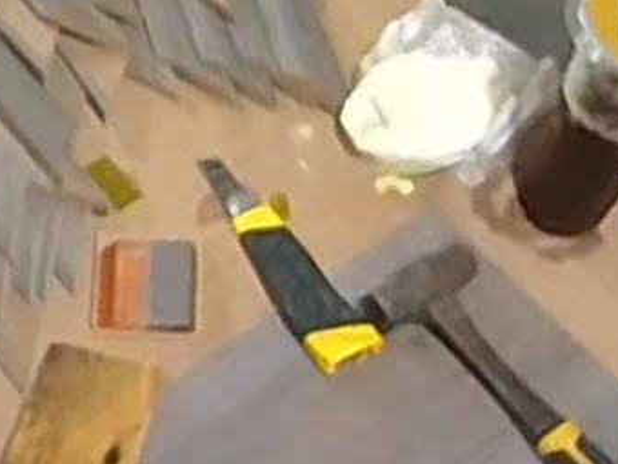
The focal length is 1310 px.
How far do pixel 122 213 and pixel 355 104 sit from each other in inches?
6.69

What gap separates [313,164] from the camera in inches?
35.10

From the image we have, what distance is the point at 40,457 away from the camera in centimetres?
72.2

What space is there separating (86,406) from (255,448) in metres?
0.102

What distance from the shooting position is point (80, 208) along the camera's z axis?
82.1 cm

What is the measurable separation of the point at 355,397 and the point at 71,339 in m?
0.175

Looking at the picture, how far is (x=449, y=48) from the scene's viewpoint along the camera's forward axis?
0.945 meters

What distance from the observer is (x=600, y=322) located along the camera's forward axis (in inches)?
34.58

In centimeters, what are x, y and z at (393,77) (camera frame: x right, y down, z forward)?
(5.3, -10.0, 87.9)

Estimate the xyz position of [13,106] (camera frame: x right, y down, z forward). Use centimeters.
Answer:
(-19.4, -8.3, 84.8)

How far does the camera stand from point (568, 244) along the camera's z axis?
88.8 centimetres

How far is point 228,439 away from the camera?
76.1cm

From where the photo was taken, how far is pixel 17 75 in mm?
864

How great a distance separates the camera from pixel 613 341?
87.6cm

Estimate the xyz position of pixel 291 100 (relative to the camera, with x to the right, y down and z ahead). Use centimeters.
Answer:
(-1.3, -8.9, 91.1)
